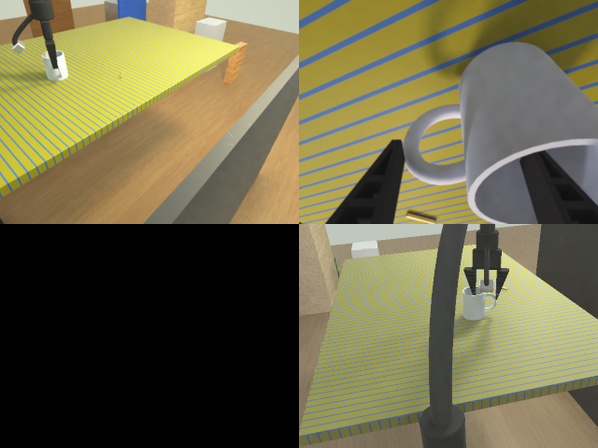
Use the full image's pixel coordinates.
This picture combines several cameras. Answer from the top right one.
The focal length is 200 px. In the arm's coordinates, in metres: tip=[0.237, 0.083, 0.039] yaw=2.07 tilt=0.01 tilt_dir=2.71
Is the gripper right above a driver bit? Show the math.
Driver bit: pixel (421, 217)
Spot straight below the gripper: (458, 86)
Error right in the image: about -0.042 m
Error up in the image: about -0.225 m
Image right, in the arm's axes = (cos(yaw), sin(yaw)) = (cos(2.07), sin(2.07)) = (-0.479, 0.878)
Image up, in the arm's axes = (-sin(yaw), cos(yaw)) = (-0.878, -0.479)
Move = error right * image right + error up * image up = -0.042 * (-0.479, 0.878) + (-0.225) * (-0.878, -0.479) = (0.218, 0.071) m
Goal = tip + move = (0.237, 0.083) + (0.218, 0.071) = (0.455, 0.154) m
Length of the move = sqrt(0.218^2 + 0.071^2) = 0.229 m
Lined up (within 0.02 m)? 0.229 >= 0.02, so no
